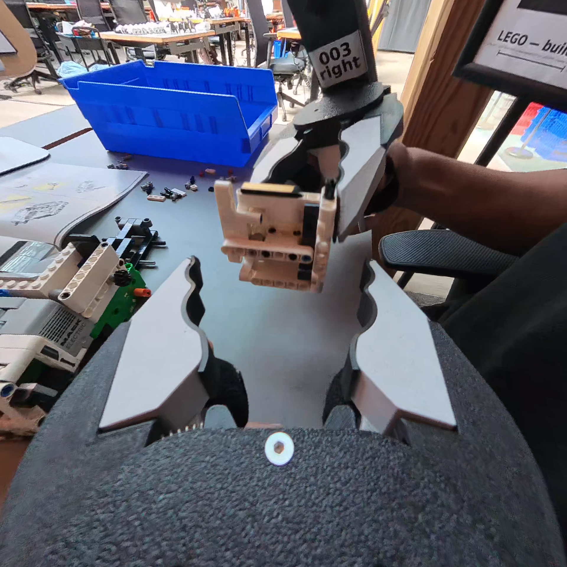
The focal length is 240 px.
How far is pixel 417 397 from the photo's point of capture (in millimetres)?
64

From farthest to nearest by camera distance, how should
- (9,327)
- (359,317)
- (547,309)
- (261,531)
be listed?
(547,309)
(9,327)
(359,317)
(261,531)

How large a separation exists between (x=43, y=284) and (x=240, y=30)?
6.953 metres

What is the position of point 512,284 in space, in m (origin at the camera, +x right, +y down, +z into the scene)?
(0.206, 0.001, 0.214)

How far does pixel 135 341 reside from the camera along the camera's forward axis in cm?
7.9

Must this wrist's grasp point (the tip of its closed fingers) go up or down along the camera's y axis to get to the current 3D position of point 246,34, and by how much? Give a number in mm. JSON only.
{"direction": "up", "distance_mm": 4150}

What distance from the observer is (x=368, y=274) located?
11.7 centimetres

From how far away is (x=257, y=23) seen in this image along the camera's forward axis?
2.422 metres

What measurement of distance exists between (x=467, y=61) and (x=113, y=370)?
2.222ft

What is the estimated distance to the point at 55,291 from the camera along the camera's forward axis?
0.162 meters

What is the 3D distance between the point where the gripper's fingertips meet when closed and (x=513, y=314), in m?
0.202

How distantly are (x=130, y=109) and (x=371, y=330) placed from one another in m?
0.484

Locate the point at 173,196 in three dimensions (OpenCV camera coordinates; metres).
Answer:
(-0.154, -0.123, 0.335)

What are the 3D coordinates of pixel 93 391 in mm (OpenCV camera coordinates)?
(-51, 29, 64)

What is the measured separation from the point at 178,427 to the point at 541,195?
0.388 metres

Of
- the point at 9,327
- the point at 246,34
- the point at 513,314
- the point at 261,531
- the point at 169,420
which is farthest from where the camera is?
the point at 246,34

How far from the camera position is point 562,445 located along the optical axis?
0.139 m

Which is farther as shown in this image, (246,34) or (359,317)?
(246,34)

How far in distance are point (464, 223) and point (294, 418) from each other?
0.964ft

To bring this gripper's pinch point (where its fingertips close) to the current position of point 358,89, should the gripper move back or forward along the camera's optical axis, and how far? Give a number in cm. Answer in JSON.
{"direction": "forward", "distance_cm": 3.6}

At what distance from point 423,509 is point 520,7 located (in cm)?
64.9

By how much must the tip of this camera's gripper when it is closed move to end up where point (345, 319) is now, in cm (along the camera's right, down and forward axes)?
(5.8, 4.8, 6.8)

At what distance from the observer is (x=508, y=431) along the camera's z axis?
57mm

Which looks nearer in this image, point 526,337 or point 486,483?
point 486,483

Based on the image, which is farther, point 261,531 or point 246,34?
point 246,34

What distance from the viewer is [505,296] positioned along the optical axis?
0.702ft

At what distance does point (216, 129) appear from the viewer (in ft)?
1.201
